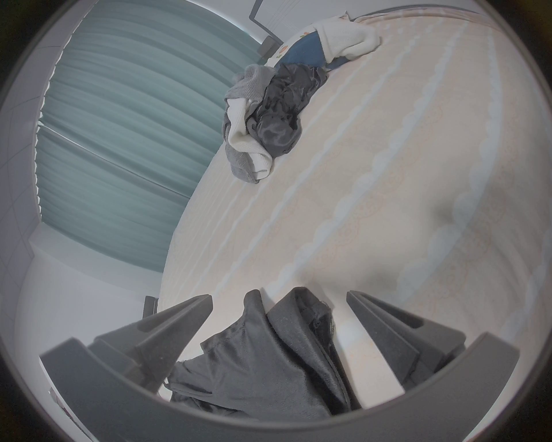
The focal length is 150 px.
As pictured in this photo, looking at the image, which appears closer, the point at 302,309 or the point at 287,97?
the point at 302,309

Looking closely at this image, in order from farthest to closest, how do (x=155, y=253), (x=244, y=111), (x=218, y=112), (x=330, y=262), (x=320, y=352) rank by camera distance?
(x=155, y=253) → (x=218, y=112) → (x=244, y=111) → (x=330, y=262) → (x=320, y=352)

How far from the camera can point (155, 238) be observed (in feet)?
5.591

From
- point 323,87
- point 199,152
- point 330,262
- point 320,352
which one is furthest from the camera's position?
point 199,152

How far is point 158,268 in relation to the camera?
2045mm

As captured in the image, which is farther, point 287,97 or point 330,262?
point 287,97

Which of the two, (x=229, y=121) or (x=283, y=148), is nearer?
(x=283, y=148)

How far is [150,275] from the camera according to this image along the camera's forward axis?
1.952 metres

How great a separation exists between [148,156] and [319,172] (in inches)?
68.77

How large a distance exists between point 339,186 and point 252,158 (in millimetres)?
171

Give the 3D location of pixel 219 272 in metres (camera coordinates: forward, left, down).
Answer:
(0.256, 0.102, 0.093)

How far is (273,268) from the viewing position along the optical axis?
163mm

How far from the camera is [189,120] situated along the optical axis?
109.8 centimetres

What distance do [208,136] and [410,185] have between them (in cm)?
159.3

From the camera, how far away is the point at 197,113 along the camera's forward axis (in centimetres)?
108.1

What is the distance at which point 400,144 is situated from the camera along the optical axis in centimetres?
9.9

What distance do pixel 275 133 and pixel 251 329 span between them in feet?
0.882

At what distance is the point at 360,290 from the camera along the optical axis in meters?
0.091

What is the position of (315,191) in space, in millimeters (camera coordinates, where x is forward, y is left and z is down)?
(159, -43, -33)

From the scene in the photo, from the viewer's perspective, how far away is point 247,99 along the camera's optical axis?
8.03 inches

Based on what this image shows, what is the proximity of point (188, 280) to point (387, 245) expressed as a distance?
19.40 inches

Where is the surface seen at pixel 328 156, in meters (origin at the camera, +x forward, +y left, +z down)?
(0.162, -0.062, -0.076)

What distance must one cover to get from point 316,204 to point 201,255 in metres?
0.348
